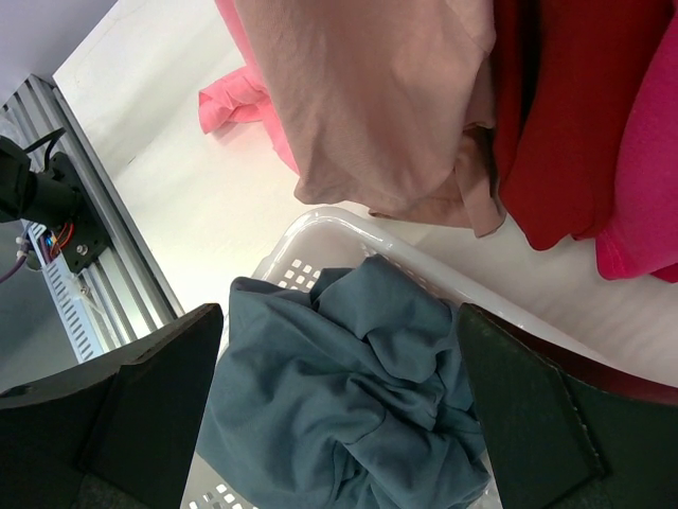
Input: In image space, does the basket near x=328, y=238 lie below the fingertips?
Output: no
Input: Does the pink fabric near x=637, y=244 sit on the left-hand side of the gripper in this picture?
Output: no
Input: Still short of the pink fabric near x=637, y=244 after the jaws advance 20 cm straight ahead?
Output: no
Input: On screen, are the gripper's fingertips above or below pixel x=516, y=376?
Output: above
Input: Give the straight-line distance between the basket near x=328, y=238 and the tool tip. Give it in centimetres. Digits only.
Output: 17.6
